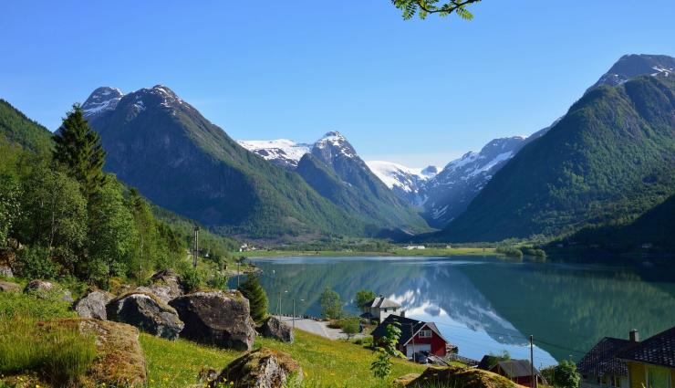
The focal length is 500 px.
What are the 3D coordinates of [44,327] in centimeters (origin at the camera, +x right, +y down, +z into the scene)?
(-522, 237, 887)

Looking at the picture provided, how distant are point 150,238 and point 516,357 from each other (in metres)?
56.8

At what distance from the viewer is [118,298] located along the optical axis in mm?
26531

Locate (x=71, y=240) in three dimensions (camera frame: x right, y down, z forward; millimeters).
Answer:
(-25127, 4396, 47062)

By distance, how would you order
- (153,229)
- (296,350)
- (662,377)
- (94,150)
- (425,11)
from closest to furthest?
(425,11) → (662,377) → (296,350) → (94,150) → (153,229)

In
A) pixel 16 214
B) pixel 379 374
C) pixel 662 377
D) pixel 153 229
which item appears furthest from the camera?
pixel 153 229

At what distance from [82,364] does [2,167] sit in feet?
180

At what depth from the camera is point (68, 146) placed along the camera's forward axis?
184ft

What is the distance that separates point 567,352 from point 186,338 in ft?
212

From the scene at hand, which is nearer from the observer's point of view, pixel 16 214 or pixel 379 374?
pixel 379 374

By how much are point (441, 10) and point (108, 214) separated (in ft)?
164

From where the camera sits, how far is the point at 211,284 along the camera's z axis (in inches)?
3068

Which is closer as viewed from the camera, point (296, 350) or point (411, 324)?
point (296, 350)

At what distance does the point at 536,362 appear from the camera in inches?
2753

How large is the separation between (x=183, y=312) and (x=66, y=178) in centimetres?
2578

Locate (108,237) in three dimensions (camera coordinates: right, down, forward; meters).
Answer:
(-23.00, 4.39, 49.94)

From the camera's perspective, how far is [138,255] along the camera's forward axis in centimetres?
6353

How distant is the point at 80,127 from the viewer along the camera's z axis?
5647 centimetres

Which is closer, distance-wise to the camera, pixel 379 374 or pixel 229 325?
pixel 379 374

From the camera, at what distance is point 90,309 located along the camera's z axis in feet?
80.6

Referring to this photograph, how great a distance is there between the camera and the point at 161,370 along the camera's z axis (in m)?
13.7

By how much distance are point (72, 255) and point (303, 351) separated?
27352mm

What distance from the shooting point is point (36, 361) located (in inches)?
301
